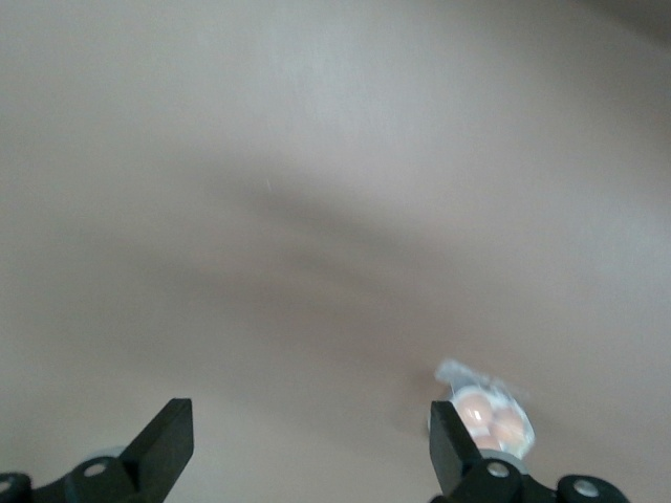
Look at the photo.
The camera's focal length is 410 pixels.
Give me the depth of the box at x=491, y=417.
About 0.492 metres.
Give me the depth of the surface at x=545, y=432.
About 0.567 metres.
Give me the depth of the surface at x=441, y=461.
About 0.131 metres.
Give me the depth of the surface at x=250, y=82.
About 0.423 metres.
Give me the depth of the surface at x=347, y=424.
About 0.556 metres.
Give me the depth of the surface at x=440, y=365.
About 0.531 metres.
